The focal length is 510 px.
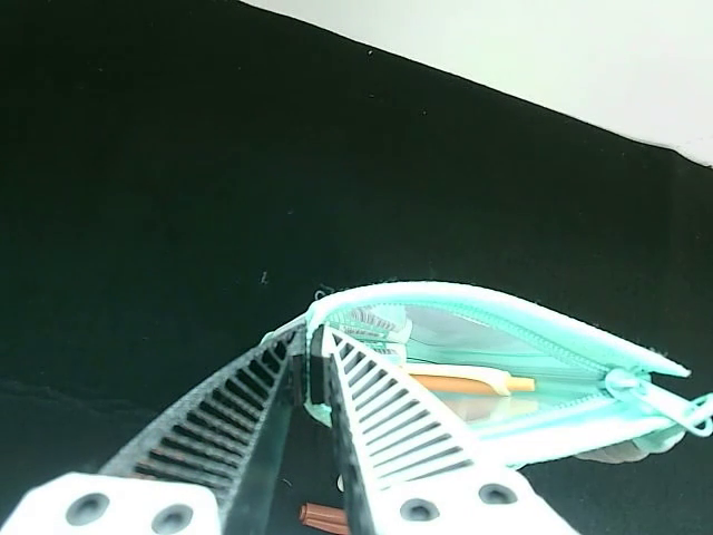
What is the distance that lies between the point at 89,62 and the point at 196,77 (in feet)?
0.183

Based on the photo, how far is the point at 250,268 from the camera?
11.13 inches

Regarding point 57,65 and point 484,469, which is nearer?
point 484,469

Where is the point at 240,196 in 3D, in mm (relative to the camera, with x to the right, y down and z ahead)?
(-59, -36, 286)

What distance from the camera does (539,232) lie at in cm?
32.9

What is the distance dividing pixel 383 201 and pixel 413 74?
0.084m

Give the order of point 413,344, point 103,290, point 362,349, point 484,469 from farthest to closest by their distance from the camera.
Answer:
1. point 103,290
2. point 413,344
3. point 362,349
4. point 484,469

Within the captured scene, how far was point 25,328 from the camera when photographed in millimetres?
254

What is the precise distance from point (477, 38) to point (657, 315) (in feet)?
0.731

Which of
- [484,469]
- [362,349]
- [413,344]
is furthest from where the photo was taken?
[413,344]

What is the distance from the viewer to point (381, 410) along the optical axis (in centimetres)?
10.4

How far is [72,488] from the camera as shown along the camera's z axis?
76 mm

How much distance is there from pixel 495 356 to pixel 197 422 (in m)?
0.117

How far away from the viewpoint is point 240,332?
27.6cm

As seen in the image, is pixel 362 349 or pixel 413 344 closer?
pixel 362 349

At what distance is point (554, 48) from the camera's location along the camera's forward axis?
34.4 centimetres

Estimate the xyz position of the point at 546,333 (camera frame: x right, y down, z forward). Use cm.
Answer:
(6.7, 2.4, 16.8)

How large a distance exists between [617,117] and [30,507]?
15.26 inches

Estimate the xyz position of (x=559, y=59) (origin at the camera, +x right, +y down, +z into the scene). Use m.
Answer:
(0.145, -0.136, 0.344)

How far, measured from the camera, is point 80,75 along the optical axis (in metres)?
0.273

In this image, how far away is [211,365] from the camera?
0.269m

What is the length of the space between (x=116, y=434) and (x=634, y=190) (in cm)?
35.4
